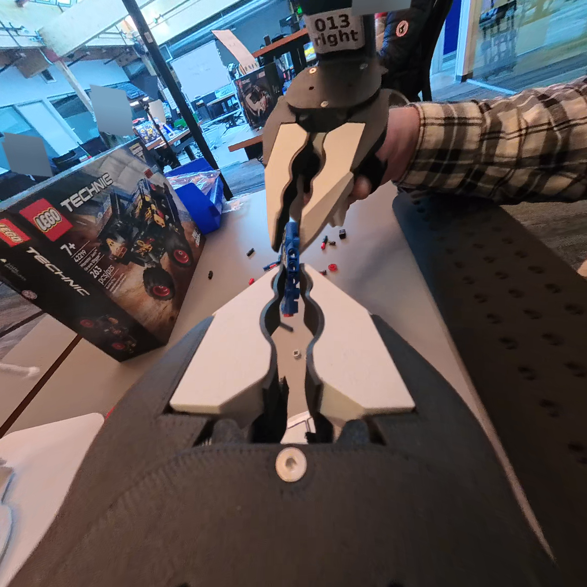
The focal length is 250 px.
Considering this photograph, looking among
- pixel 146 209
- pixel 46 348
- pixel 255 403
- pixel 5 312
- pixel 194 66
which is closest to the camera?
pixel 255 403

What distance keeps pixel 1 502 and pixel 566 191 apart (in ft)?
2.052

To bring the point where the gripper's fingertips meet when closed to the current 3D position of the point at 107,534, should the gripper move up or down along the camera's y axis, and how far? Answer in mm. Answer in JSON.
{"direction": "down", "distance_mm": 55}

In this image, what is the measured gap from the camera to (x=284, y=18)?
14.006 ft

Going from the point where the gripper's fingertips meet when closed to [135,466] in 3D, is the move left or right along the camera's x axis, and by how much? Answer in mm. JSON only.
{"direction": "left", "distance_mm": 34}

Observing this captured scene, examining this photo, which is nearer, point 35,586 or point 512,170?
point 35,586

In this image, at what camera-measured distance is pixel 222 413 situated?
6.3 centimetres

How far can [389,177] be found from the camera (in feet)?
0.849

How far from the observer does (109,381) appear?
0.982 ft

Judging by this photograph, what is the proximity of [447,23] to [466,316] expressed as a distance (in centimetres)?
498.4

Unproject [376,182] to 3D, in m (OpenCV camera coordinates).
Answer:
(0.072, -0.095, 0.212)

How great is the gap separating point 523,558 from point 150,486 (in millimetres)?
66

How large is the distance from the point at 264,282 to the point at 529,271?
22.3 centimetres

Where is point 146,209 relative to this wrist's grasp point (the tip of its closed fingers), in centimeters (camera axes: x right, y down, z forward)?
(-20.5, -10.2, 19.2)

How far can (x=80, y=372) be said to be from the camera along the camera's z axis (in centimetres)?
32.9

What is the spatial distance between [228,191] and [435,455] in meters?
1.663

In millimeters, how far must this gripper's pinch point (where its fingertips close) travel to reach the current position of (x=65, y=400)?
348

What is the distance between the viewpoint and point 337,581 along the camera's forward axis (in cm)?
3.6

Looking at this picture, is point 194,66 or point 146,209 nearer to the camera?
point 146,209

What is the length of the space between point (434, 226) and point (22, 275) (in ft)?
1.355

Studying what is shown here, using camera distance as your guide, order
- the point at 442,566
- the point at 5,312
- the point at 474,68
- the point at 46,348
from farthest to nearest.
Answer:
the point at 474,68, the point at 5,312, the point at 46,348, the point at 442,566

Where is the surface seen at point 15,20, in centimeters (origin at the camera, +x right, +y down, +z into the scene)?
(-493.2, -485.1, 436.8)

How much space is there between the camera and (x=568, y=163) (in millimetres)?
240

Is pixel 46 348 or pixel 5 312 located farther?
pixel 5 312

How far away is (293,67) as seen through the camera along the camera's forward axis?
2133 mm

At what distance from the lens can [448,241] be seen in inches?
10.06

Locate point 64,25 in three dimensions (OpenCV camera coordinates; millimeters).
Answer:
(-4240, -4957, 4551)
